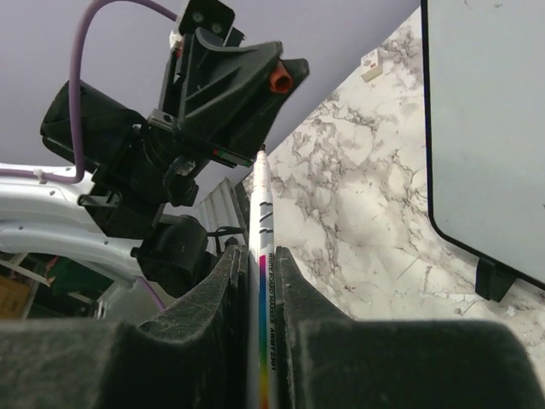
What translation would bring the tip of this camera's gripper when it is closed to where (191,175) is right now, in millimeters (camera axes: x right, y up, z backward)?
(-65, 45, -166)

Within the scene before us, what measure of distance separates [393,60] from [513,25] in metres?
0.395

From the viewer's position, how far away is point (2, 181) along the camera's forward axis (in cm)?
39.2

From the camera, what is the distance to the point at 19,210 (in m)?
0.399

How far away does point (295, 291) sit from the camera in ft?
0.307

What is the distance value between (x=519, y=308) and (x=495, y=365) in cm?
29.6

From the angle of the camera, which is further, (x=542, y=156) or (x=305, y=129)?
(x=305, y=129)

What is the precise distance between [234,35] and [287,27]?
0.350m

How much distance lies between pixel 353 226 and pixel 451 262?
13.0 centimetres

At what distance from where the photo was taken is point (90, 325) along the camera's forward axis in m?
0.034

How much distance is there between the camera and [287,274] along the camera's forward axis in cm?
10.6

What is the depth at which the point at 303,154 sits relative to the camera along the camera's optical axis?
24.06 inches

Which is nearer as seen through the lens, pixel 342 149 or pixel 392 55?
pixel 342 149

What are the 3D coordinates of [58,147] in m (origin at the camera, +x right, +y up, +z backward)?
(-0.180, 0.048, -0.310)

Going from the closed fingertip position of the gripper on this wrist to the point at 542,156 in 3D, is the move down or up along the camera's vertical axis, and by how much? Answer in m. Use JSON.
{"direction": "up", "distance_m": 0.049}

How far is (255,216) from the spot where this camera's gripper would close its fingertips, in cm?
1.6

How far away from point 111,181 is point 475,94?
29.9 centimetres

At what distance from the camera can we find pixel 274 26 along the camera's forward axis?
0.633 metres

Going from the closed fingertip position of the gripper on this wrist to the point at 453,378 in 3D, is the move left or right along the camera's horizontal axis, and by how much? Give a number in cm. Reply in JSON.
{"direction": "right", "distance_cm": 1.9}

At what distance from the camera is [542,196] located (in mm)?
224

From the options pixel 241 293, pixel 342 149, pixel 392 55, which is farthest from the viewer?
pixel 392 55

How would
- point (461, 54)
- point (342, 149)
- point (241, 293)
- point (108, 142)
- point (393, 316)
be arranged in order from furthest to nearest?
point (342, 149) > point (393, 316) > point (108, 142) > point (461, 54) > point (241, 293)

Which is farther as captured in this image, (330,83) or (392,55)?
(330,83)

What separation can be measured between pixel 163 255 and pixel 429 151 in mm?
304

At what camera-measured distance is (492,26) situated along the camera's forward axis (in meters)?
0.218

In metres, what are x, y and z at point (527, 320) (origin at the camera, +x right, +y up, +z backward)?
(0.184, -0.084, -0.261)

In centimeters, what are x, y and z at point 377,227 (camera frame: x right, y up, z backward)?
(11.7, -2.6, -41.0)
